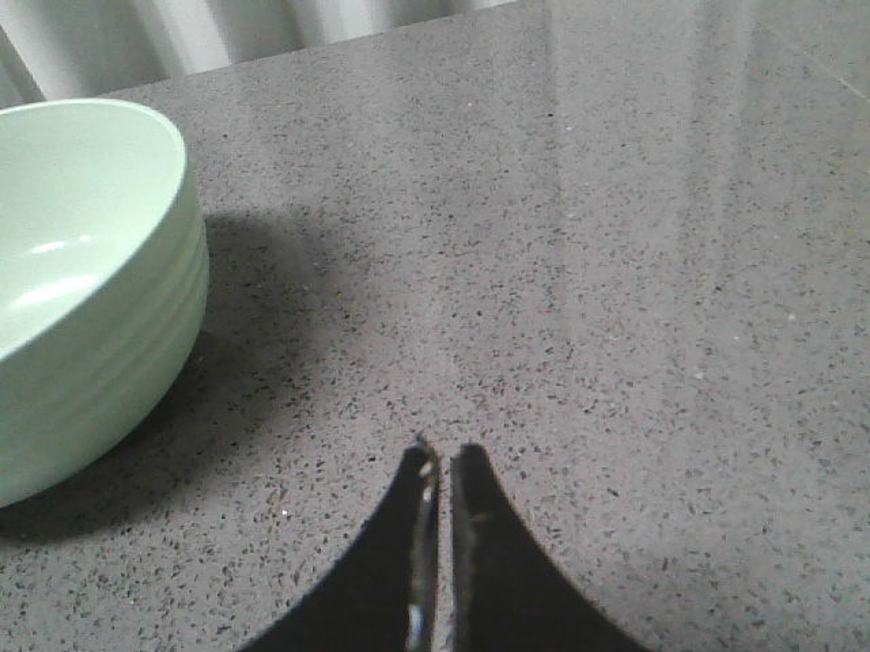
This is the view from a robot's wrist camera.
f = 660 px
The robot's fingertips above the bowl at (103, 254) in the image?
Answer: no
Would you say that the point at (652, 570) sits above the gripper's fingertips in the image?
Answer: no
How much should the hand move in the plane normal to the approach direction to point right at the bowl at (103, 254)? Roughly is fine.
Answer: 17cm to the left / 2cm down
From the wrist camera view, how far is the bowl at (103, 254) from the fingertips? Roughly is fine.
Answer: 28cm
